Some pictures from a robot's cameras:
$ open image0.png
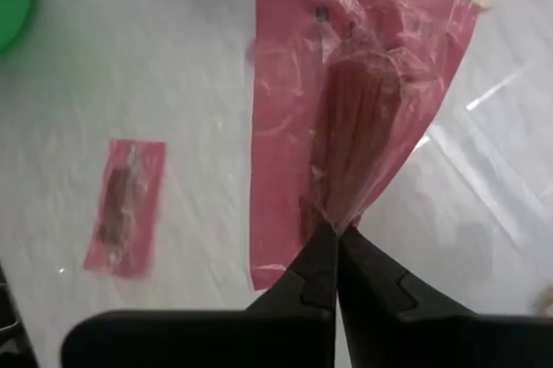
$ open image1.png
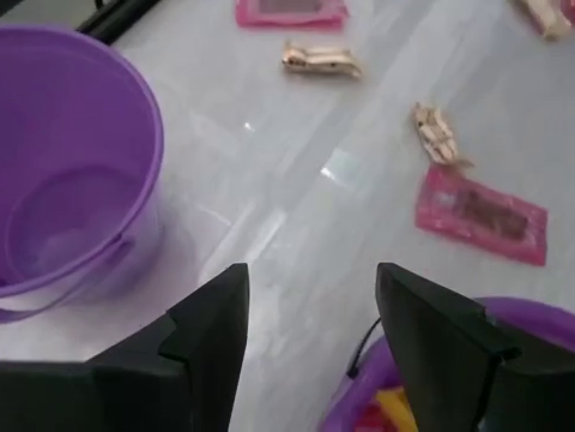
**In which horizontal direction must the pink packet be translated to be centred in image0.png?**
right

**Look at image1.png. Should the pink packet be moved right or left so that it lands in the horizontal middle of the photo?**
left

